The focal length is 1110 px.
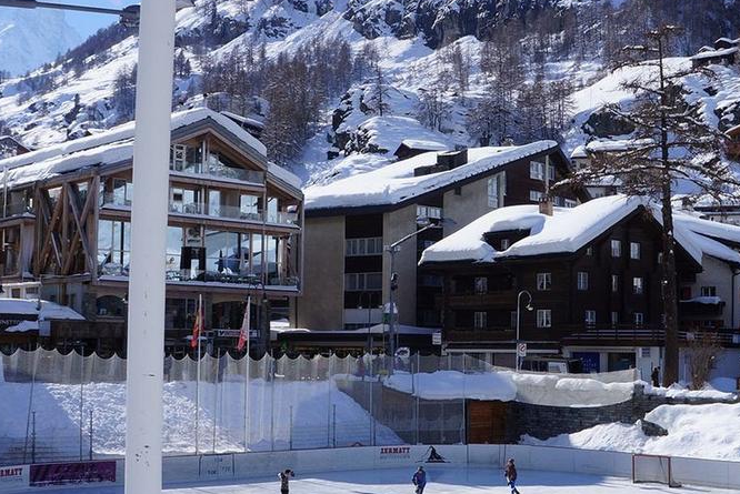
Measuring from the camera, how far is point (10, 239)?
239ft

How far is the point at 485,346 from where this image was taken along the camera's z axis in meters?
67.1

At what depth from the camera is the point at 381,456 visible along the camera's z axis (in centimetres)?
4815

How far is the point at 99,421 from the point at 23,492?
7312mm

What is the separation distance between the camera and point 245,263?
6803 cm

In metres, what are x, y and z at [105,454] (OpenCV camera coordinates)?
(-10.47, 8.25, 44.34)

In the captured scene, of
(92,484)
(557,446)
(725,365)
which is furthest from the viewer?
(725,365)

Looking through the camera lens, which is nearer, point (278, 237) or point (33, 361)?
point (33, 361)

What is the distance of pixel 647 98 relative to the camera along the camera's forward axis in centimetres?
5808

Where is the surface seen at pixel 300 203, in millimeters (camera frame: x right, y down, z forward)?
(-4422, -2766, 71502)

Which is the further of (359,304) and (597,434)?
(359,304)

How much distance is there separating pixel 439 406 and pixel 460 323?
17080 millimetres

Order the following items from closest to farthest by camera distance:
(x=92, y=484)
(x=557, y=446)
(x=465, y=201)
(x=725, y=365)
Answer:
(x=92, y=484), (x=557, y=446), (x=725, y=365), (x=465, y=201)

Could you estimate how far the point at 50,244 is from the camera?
216 feet

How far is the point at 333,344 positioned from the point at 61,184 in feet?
66.3

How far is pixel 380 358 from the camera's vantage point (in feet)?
174

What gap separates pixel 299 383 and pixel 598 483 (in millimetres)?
14628

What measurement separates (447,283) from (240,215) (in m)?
13.5

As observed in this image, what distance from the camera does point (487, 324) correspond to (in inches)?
2661

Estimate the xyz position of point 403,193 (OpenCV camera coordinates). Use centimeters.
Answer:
(229, -355, 7393)

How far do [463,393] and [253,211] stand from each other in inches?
813

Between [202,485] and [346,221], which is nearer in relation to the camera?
[202,485]

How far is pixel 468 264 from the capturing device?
6794cm
